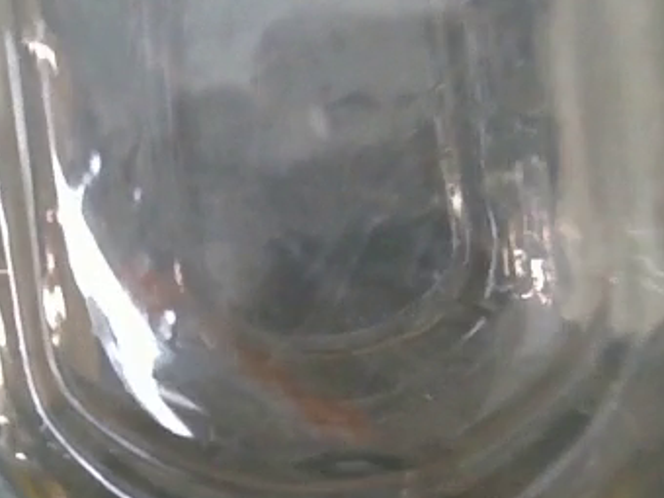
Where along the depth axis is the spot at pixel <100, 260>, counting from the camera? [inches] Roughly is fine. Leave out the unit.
4

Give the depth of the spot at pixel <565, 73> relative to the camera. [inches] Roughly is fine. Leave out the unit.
4

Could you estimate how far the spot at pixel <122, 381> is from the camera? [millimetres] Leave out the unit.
107

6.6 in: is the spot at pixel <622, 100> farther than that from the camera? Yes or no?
No

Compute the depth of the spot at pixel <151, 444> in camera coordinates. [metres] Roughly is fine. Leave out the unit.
0.11

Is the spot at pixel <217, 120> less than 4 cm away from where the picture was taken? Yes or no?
No

